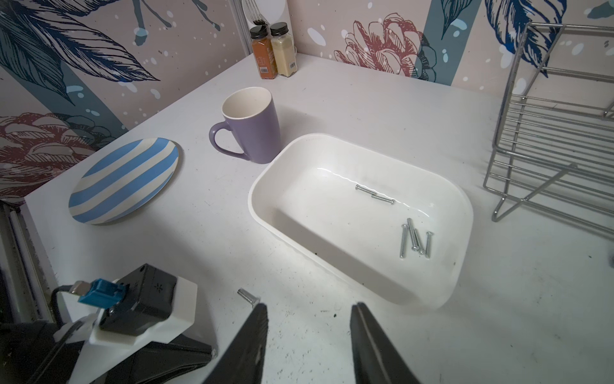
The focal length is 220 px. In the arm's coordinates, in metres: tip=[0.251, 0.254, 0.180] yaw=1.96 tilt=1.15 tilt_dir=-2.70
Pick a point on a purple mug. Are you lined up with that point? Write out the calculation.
Purple mug: pixel (250, 99)
Going straight down, the gripper lands at: (324, 350)
Error right in the picture ≈ -0.108 m
Error up in the picture ≈ 0.319 m
Picture right, in the arm's axes = (cos(yaw), sin(yaw)) = (cos(1.96), sin(1.96)) = (-0.379, 0.925)
Picture up, in the arm's axes = (-sin(yaw), cos(yaw)) = (-0.925, -0.379)
Move = error right × picture right + error up × picture up = -0.108 × (-0.379, 0.925) + 0.319 × (-0.925, -0.379) = (-0.254, -0.221) m
Target = tip + move = (0.251, 0.254) + (-0.254, -0.221) = (-0.003, 0.033) m
Distance to move = √((-0.254)² + (-0.221)²) = 0.337 m
Lined up (within 0.02 m)? 0.337 ≥ 0.02, so no
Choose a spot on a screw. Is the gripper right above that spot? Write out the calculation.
Screw: pixel (429, 234)
Going straight down, the gripper lands at: (324, 350)
Error right in the picture ≈ 0.142 m
Error up in the picture ≈ 0.116 m
Picture right, in the arm's axes = (cos(yaw), sin(yaw)) = (cos(1.96), sin(1.96)) = (-0.379, 0.925)
Picture up, in the arm's axes = (-sin(yaw), cos(yaw)) = (-0.925, -0.379)
Move = error right × picture right + error up × picture up = 0.142 × (-0.379, 0.925) + 0.116 × (-0.925, -0.379) = (-0.161, 0.087) m
Target = tip + move = (0.251, 0.254) + (-0.161, 0.087) = (0.090, 0.341) m
Distance to move = √((-0.161)² + 0.087²) = 0.183 m
Lined up (within 0.02 m)? 0.183 ≥ 0.02, so no
